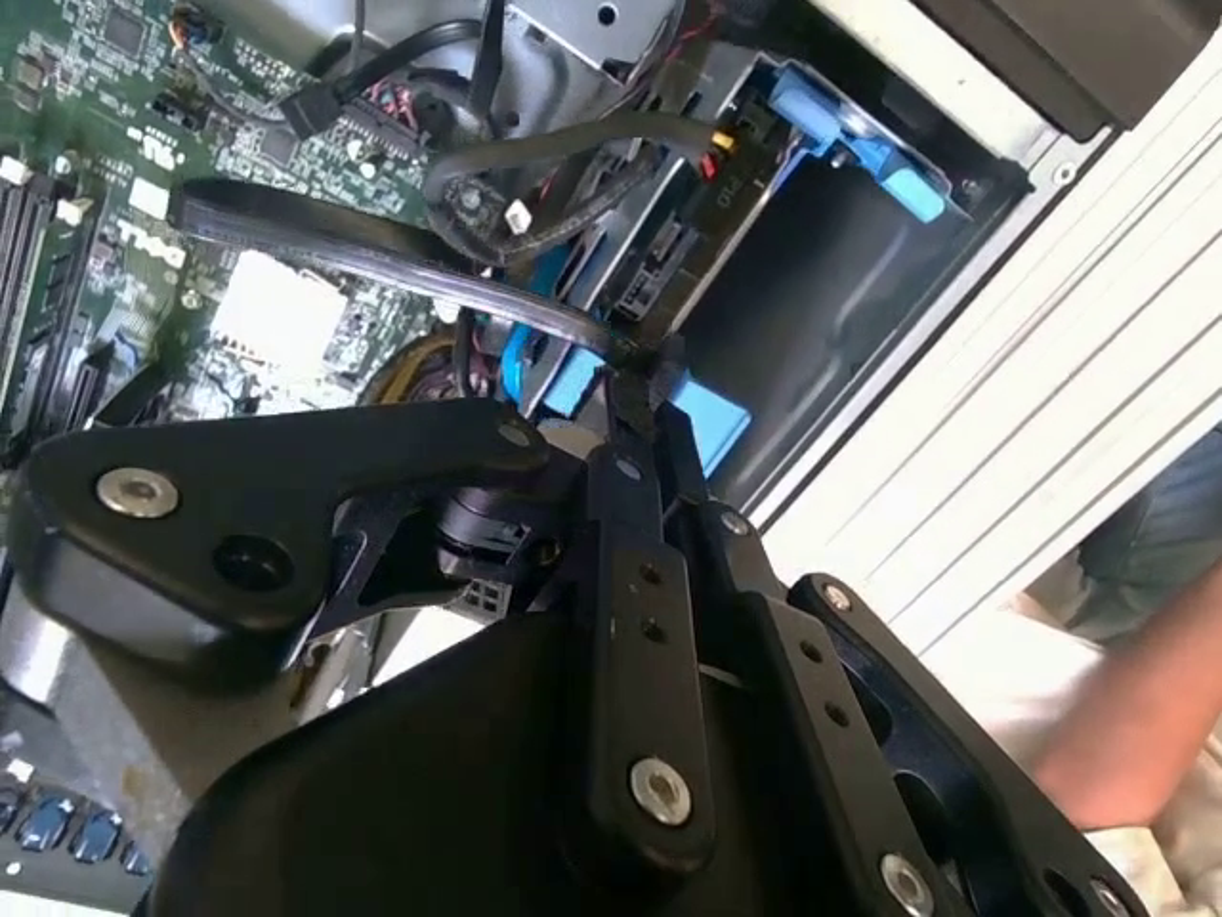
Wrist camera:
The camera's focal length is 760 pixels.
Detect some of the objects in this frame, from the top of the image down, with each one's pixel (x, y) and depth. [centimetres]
1. black cable: [405, 52]; 26.7 cm
2. black cable: [487, 71]; 21.4 cm
3. green circuit board: [96, 98]; 27.5 cm
4. black cable: [692, 138]; 16.7 cm
5. black cable: [464, 327]; 25.4 cm

